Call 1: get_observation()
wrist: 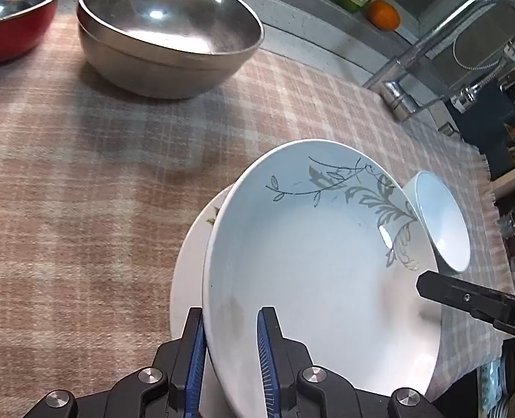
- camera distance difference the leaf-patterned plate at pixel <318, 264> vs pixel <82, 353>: 44 mm
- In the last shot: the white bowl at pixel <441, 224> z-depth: 305 mm
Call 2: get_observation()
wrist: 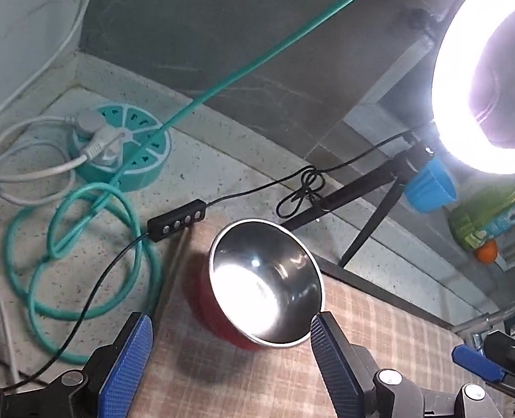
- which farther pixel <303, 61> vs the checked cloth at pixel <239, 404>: pixel <303, 61>
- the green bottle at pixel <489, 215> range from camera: 472 mm
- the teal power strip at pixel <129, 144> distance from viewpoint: 309 mm
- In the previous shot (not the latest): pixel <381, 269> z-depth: 200 mm
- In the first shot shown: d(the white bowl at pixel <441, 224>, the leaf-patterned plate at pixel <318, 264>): 220 mm
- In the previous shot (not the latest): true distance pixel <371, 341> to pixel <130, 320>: 148 mm
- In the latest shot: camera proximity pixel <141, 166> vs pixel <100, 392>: pixel <100, 392>
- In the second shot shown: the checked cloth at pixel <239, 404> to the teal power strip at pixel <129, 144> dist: 281 mm
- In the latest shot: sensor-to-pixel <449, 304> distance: 571 mm
